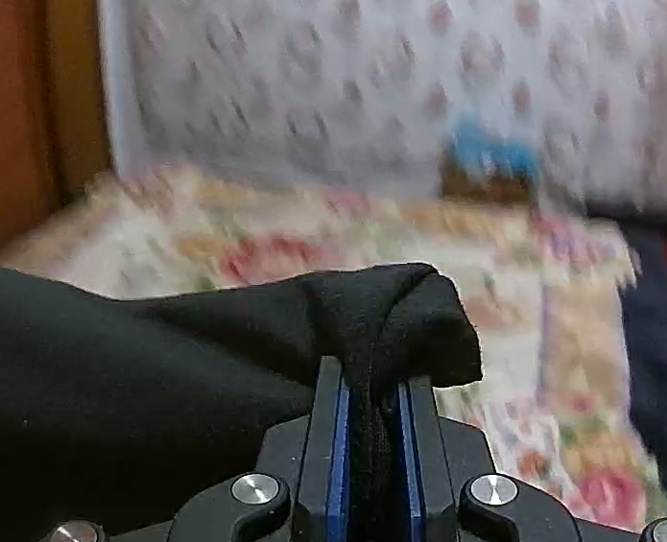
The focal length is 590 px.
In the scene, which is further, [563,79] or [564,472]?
[563,79]

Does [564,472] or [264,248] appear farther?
[264,248]

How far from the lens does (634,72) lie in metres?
1.736

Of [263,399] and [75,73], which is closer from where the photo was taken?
[263,399]

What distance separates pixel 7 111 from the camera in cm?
113.9

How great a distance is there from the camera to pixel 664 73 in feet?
5.582

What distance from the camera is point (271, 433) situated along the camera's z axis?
0.098 metres

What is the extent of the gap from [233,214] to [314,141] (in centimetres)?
87.1

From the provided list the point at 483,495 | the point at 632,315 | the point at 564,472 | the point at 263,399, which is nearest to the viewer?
the point at 483,495

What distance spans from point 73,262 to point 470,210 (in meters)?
0.915

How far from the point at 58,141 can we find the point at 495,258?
3.522 ft

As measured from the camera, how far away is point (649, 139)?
1.826 m

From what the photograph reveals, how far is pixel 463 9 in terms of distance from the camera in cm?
182.2

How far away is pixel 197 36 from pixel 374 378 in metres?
2.233

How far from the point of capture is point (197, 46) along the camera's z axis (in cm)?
210.6

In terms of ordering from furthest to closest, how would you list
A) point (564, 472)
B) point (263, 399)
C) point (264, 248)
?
1. point (264, 248)
2. point (564, 472)
3. point (263, 399)

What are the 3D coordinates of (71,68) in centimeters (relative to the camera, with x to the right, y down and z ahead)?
(-67.3, -49.7, 133.6)

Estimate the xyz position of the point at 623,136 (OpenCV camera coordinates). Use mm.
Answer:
(1006, -457, 1850)

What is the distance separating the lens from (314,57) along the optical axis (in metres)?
2.024

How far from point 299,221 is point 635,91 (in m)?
1.269

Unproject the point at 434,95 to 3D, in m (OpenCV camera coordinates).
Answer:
(0.350, -0.612, 1.991)

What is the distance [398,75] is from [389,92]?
0.237 ft

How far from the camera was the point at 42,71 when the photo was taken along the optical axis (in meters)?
1.233
